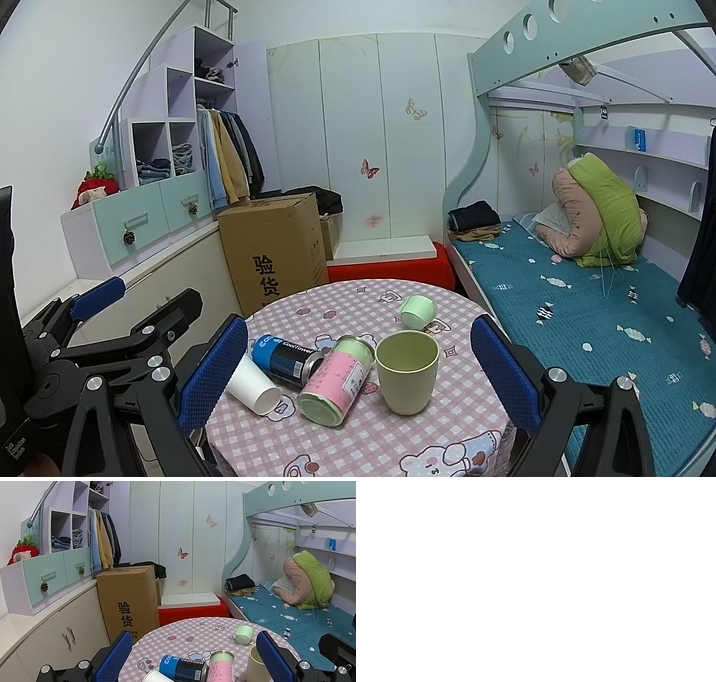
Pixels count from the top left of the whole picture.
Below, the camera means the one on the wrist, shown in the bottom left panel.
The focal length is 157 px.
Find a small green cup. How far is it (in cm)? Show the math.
Location: (244, 634)
Edges: (239, 644), (248, 625)
Size in pixels = √((248 − 239)² + (644 − 625)²) = 21 px
True size ≈ 7.1 cm
Depth = focal length × true size ÷ size in pixels = 157 × 7.1 ÷ 21 = 53.1 cm
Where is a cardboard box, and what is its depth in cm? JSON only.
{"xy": [128, 601], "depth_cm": 114.3}
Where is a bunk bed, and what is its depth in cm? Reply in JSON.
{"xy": [308, 611], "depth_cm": 124.6}
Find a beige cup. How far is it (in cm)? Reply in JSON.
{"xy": [257, 668], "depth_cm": 28.9}
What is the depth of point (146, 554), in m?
1.759
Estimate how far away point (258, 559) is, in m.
1.942
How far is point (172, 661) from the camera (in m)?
0.353
